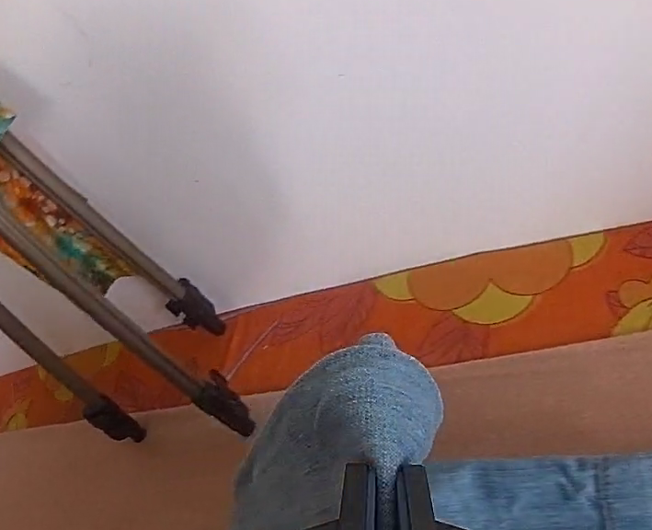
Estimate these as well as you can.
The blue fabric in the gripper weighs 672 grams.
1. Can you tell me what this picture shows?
A dark gripper holds a bunched-up piece of blue denim-like fabric above an orange flowered strip, with greyish rods with black ends to the left and a white area beyond.
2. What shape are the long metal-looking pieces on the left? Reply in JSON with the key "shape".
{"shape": "long thin rods"}
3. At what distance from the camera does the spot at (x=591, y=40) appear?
23.8 centimeters.
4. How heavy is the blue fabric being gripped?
672 grams
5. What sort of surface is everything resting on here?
Things rest on a plain white surface, a strip of orange flowered material and a plain brownish-pink area.
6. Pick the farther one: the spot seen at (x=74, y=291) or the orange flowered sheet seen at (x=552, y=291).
The orange flowered sheet.
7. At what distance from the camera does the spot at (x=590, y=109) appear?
26.8 centimeters.
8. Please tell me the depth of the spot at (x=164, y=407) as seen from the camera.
42.0 centimeters.
